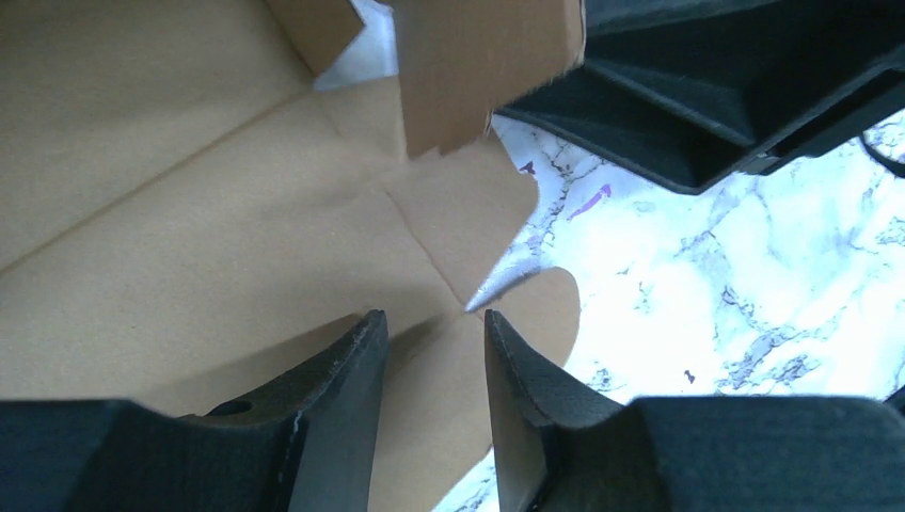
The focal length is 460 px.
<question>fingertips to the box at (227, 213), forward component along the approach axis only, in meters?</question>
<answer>0.016 m</answer>
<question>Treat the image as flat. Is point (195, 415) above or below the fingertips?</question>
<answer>Below</answer>
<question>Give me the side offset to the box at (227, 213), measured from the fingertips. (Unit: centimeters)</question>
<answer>Left: 6.0 cm</answer>
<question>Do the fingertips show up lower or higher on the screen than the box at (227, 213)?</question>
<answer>Lower</answer>
